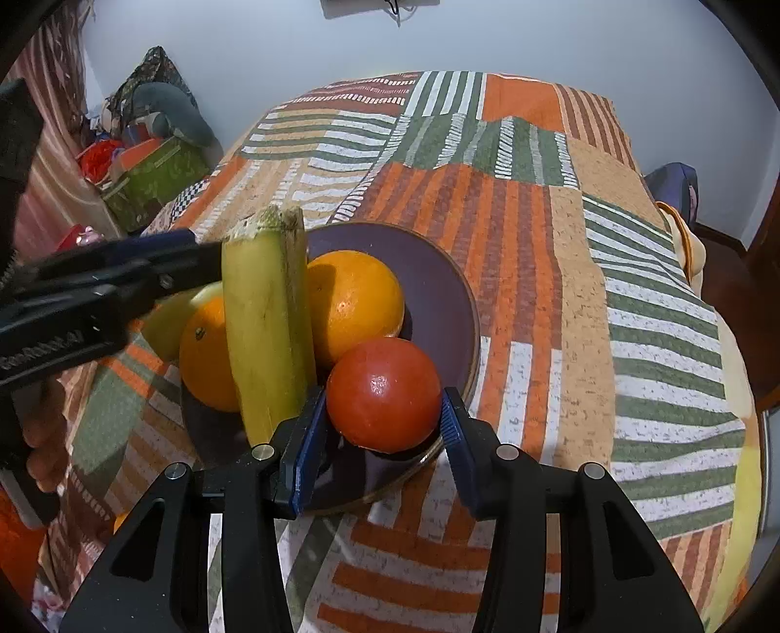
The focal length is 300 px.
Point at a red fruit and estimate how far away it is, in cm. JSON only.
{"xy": [383, 392], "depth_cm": 9.5}
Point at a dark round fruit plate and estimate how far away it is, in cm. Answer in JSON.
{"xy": [439, 322], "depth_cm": 15.6}
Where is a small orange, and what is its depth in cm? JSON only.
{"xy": [204, 361], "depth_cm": 13.3}
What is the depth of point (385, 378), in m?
0.10
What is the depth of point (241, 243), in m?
0.10
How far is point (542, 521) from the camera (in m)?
0.05
